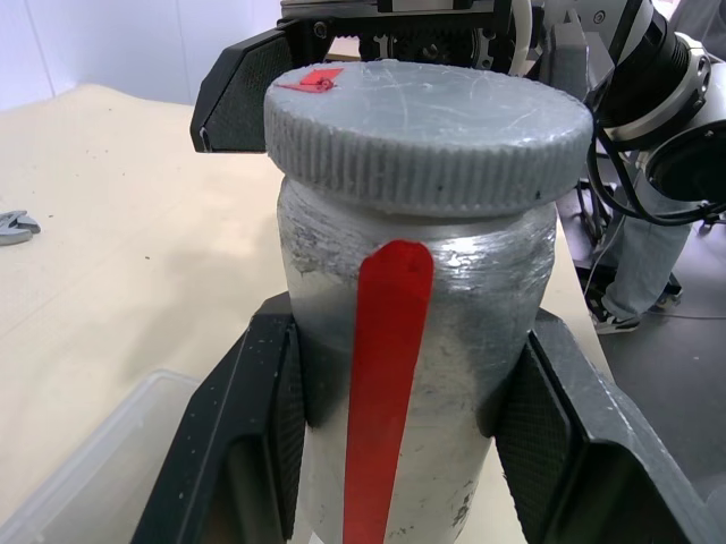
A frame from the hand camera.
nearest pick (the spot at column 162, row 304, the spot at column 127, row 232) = The spot at column 162, row 304.
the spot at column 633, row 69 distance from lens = 241 millimeters.
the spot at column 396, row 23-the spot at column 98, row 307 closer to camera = The spot at column 396, row 23.
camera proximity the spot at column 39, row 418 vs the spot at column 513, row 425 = The spot at column 513, row 425.
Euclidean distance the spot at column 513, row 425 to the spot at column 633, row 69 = 247 millimeters.
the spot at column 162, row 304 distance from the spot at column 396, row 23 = 258 millimeters.
